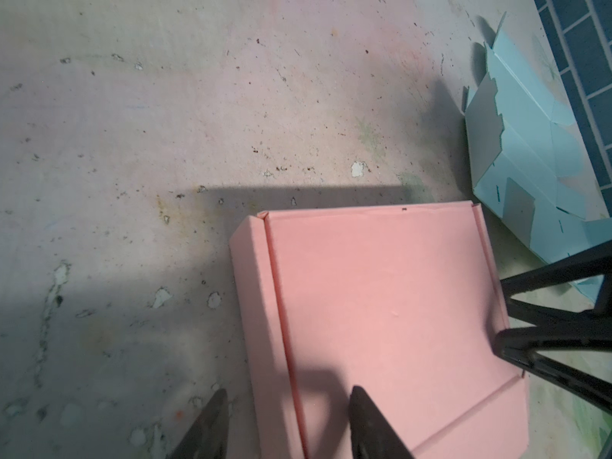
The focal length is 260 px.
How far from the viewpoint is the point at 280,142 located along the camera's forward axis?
0.16m

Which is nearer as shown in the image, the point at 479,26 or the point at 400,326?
the point at 400,326

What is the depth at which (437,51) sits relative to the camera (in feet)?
0.98

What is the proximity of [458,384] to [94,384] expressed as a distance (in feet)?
0.54

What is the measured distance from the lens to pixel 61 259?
9.6 cm

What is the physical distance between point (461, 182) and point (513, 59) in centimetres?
25.1

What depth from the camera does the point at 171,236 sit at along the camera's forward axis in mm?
119

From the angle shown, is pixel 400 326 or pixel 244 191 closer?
pixel 400 326

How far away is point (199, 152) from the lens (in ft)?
0.45

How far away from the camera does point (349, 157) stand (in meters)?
0.19

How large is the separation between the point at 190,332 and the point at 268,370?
4.4 cm

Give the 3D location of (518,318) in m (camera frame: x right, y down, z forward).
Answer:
(0.140, 0.056, 0.177)

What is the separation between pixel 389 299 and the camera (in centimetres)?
12.1

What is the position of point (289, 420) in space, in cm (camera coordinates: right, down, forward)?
(-0.6, 6.1, 8.3)

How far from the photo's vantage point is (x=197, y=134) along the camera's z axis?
138 millimetres

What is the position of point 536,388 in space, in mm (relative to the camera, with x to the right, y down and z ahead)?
(215, 139, 247)

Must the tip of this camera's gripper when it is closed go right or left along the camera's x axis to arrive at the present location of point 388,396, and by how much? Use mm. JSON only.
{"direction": "right", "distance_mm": 43}

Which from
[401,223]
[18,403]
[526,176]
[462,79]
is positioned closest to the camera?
[18,403]

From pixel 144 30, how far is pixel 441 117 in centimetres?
25.3

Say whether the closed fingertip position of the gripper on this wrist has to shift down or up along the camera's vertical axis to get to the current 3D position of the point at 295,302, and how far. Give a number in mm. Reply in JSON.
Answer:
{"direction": "up", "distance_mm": 32}

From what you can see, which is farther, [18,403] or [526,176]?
[526,176]

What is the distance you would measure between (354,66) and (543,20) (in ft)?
1.76

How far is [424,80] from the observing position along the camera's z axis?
271mm

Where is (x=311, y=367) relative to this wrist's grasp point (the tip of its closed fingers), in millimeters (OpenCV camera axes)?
(10, -11, 2)

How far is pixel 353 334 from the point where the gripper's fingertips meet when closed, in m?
0.04

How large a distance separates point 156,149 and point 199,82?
0.05 metres

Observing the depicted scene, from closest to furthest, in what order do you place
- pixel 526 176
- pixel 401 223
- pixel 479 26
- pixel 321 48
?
pixel 401 223 → pixel 321 48 → pixel 526 176 → pixel 479 26
